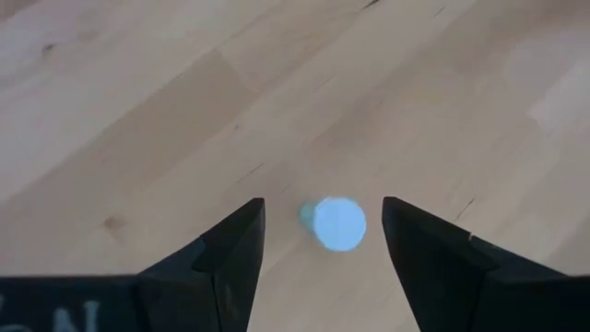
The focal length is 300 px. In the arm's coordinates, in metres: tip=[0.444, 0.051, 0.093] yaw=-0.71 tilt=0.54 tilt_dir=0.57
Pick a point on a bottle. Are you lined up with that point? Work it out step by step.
Bottle: pixel (336, 224)
Where the gripper would land: (284, 213)
Gap right in the image ~ 0.019 m
Gap up in the image ~ -0.005 m
Image right, in the arm's axes = (cos(yaw), sin(yaw)) = (cos(-0.71), sin(-0.71)) = (0.758, -0.652)
Image up, in the arm's axes = (-sin(yaw), cos(yaw)) = (0.652, 0.758)
Move = gap right * image right + gap up * image up = 0.019 * (0.758, -0.652) + (-0.005) * (0.652, 0.758) = (0.011, -0.016) m
New position = tip + move = (0.444, 0.051) + (0.011, -0.016) = (0.455, 0.035) m
Length of the move = sqrt(0.011**2 + (-0.016)**2) = 0.019 m
Lined up (within 0.02 m)? 0.019 < 0.02, so yes
